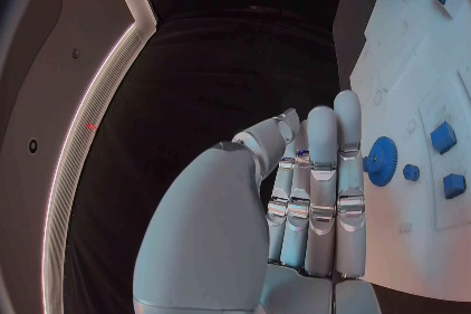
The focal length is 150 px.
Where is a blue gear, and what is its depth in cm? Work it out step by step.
Pixel: (382, 162)
Opposite edges: (382, 136), (382, 186)
Apparent span = 186 − 136 = 50 px
Real span ≈ 5.9 cm
Distance = focal length × real span / apparent span = 150 × 5.9 / 50 = 17.7 cm
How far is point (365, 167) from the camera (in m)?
0.201
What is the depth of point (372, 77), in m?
0.218
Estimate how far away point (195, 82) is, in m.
0.810
